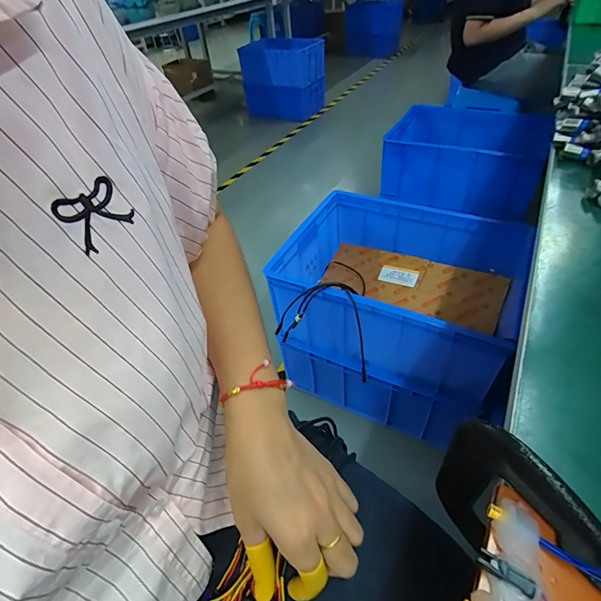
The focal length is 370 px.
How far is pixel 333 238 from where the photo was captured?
1.10 metres

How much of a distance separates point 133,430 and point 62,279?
8.5cm

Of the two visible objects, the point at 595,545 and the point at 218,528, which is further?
the point at 218,528

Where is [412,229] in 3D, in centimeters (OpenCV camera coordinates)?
(30.3, -19.2, 100.4)

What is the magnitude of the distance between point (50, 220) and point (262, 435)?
206mm

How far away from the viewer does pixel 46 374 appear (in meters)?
0.17

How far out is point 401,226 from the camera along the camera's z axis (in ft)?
3.34

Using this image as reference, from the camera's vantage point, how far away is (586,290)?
24.71 inches

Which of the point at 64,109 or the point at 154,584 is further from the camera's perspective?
the point at 154,584

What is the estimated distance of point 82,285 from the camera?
0.18 m

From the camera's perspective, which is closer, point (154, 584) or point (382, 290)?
point (154, 584)

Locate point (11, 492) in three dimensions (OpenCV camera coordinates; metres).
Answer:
(-0.125, 0.083, 0.161)

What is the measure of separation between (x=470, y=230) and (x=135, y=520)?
0.94m

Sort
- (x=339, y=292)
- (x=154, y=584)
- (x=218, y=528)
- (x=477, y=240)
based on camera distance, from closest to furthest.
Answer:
1. (x=154, y=584)
2. (x=218, y=528)
3. (x=339, y=292)
4. (x=477, y=240)

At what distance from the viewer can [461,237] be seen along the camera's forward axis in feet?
3.16

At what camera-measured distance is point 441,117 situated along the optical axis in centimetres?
139.1

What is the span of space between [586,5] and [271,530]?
172.2 centimetres

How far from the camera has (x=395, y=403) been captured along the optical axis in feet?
3.30

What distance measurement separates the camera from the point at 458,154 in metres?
1.21

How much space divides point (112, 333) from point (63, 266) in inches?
1.52

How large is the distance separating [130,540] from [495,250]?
3.083 feet

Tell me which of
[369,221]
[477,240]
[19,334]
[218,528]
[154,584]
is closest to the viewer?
[19,334]

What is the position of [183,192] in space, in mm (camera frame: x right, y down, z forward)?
(-89, -83, 284)
